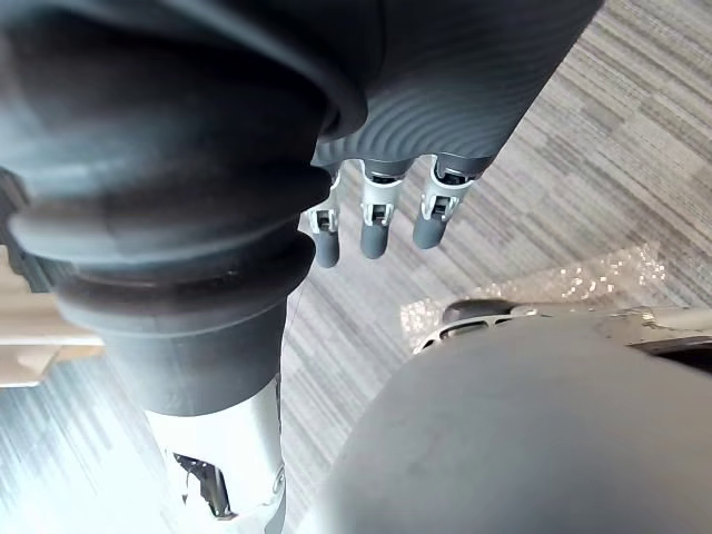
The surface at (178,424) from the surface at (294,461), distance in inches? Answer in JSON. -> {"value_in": 27.4}
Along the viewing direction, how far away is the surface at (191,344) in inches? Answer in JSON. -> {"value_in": 2.5}
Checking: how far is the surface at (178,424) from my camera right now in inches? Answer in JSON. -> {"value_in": 2.8}
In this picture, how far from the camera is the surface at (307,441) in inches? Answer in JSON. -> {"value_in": 26.2}
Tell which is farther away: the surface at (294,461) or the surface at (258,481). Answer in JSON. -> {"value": "surface at (294,461)"}
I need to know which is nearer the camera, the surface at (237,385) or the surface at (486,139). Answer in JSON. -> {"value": "surface at (237,385)"}
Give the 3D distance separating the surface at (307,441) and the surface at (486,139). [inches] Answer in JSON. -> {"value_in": 26.9}
